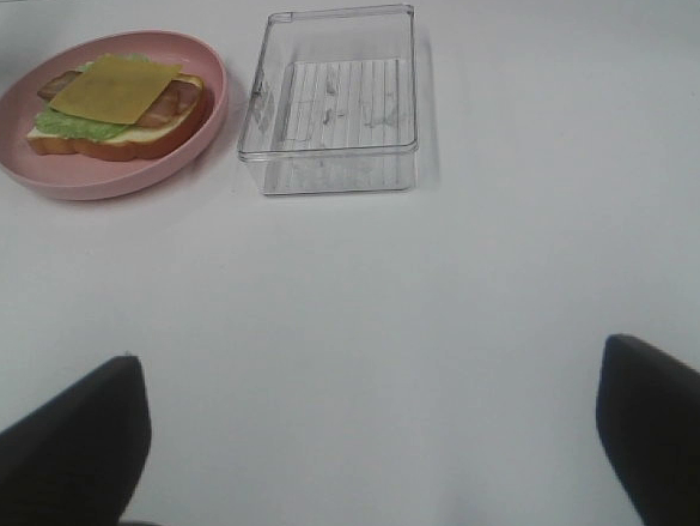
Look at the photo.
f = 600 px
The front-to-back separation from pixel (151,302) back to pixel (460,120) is 3.0 inches.
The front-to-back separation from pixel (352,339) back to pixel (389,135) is 4.4 inches.
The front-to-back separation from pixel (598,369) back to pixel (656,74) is 5.8 inches.
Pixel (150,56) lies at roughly 22.7 inches from the camera.
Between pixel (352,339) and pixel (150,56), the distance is 14.6 inches.
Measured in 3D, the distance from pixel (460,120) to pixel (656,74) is 6.8 inches.
